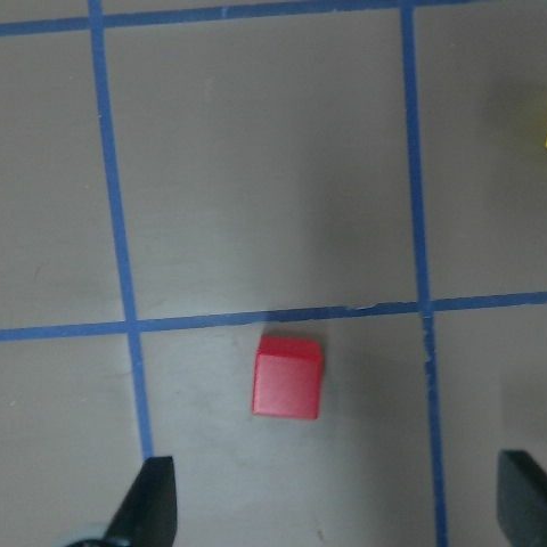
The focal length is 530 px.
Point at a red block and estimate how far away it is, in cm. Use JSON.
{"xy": [290, 364], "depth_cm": 38.0}
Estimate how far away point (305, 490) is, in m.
0.44
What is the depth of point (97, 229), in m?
0.42
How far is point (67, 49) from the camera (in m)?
0.40
